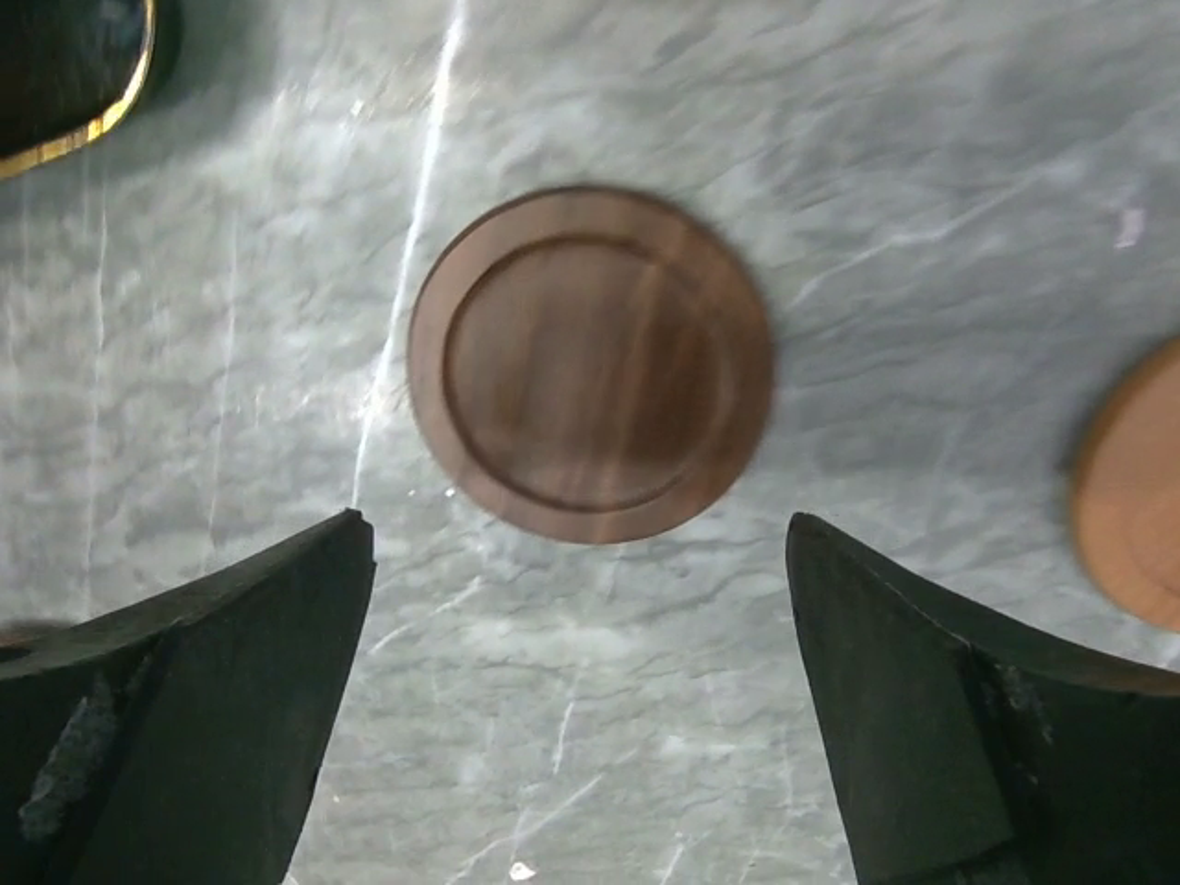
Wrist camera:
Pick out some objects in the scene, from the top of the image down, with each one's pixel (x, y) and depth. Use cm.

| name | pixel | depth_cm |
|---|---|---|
| dark brown wooden coaster | [587, 364] | 17.4 |
| dark brown wooden coaster | [1125, 517] | 17.8 |

